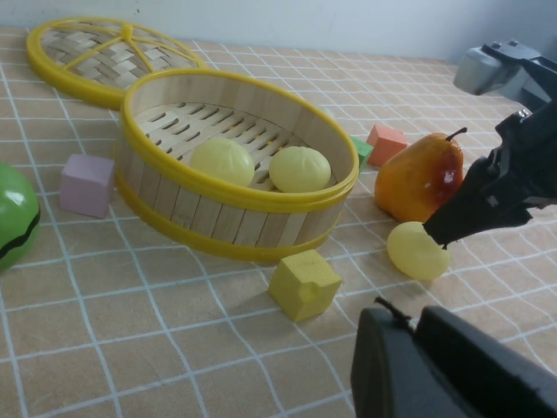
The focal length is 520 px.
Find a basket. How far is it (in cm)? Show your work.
Pixel: (254, 224)
Endpoints: (123, 132), (343, 201)
Size in the image = sqrt((343 - 123)^2 + (201 - 132)^2) = 231 px
Actual size ≈ 19.0 cm
Depth = focal length * actual size / size in the image = 520 * 19.0 / 231 = 42.8 cm
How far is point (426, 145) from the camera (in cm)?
50.2
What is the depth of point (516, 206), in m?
0.370
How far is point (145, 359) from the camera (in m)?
0.331
